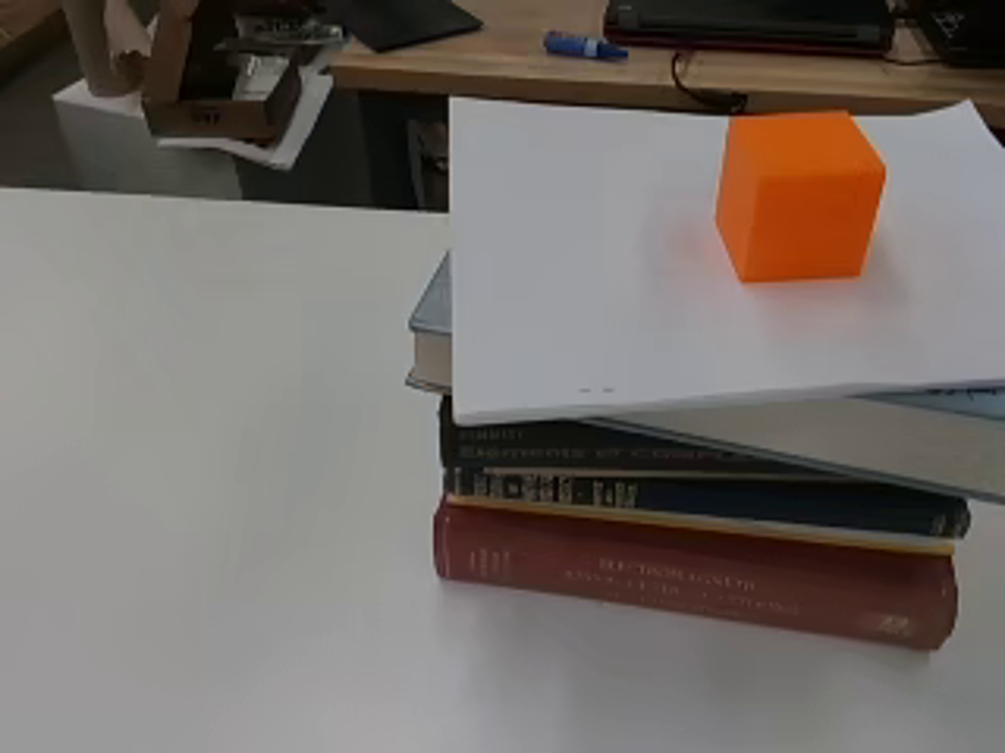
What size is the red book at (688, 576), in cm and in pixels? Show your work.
Actual span ≈ 23.6 cm
Opposite edges: (435, 549), (956, 605)
Span in the image = √((956 - 435)² + (605 - 549)²) = 524 px
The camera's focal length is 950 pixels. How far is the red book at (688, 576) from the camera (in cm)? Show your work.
Depth = focal length · actual span / span in the image = 950 · 23.6 / 524 = 42.8 cm
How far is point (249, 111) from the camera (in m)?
1.494
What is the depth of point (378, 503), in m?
0.533
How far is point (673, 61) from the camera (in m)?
1.220
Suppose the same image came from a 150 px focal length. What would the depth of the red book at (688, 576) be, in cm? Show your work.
Depth = focal length · actual span / span in the image = 150 · 23.6 / 524 = 6.8 cm
